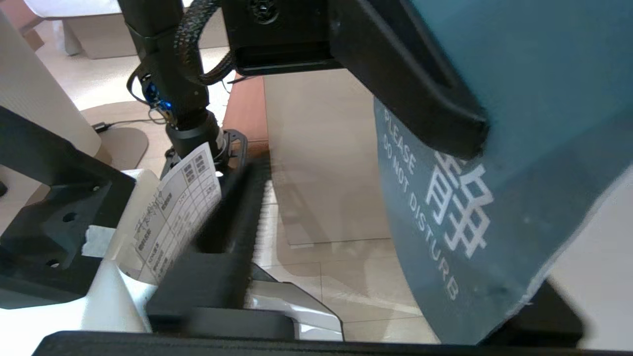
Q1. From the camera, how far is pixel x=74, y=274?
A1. 6.7 inches

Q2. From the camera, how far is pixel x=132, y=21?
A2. 13.9 inches

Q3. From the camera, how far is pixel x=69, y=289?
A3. 6.6 inches

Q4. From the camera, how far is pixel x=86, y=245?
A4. 7.1 inches

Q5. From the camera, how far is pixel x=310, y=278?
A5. 39.6 inches

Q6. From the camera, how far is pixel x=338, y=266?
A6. 39.9 inches

